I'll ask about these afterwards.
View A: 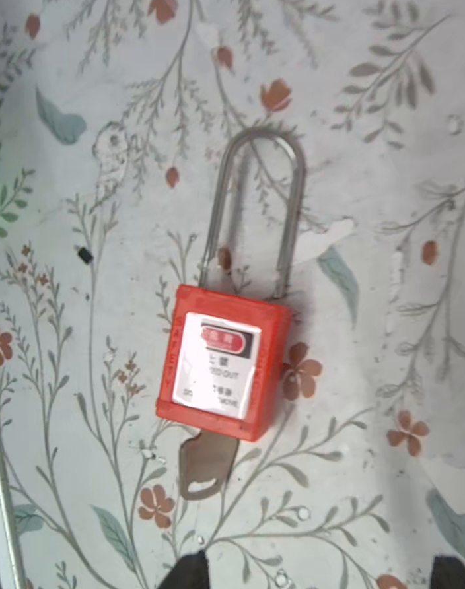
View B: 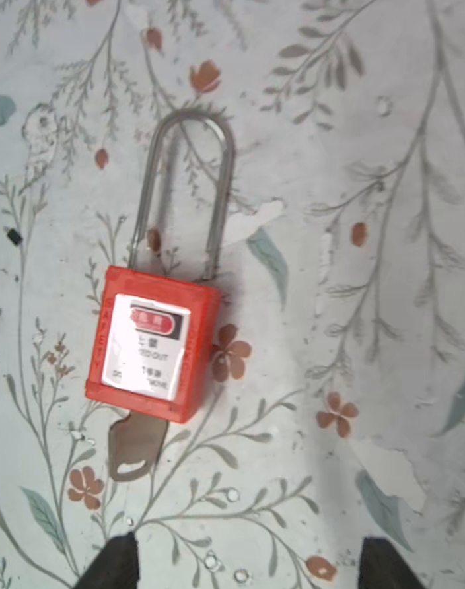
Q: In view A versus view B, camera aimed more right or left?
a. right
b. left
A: b
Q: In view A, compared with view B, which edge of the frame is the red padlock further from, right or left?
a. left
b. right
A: a
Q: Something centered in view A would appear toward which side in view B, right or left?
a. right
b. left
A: b
